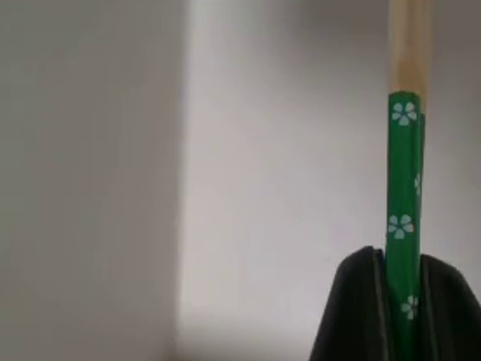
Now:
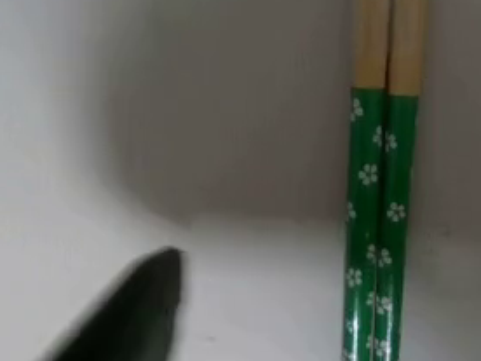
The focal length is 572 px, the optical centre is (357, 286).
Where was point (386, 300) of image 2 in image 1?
moved
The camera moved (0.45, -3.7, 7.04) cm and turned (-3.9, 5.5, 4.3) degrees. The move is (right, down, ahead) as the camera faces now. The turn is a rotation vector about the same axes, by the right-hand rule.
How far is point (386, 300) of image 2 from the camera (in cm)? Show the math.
Match in image 1: it moved, so can't triangulate
Depth ≈ 14.2 cm
